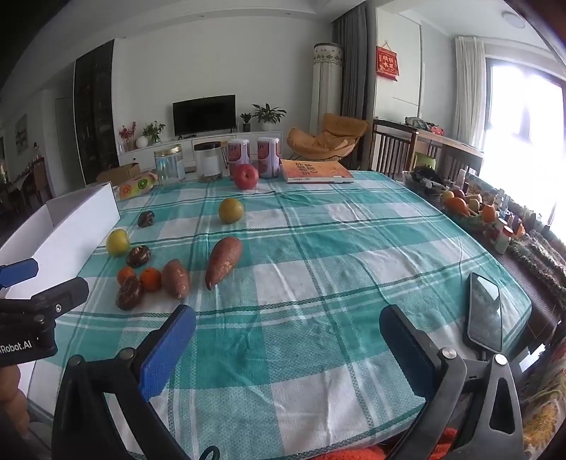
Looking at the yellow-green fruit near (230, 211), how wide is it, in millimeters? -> About 49 mm.
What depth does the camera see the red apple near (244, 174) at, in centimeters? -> Looks like 53.8 cm.
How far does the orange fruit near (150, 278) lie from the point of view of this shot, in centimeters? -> The camera is 25.3 cm from the orange fruit near (150, 278).
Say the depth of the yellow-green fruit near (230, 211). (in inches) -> Roughly 15.7 in from the viewpoint.
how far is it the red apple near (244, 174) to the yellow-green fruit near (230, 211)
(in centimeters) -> Roughly 18.2 cm.
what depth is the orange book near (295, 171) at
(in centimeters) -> I'd estimate 62.9 cm.
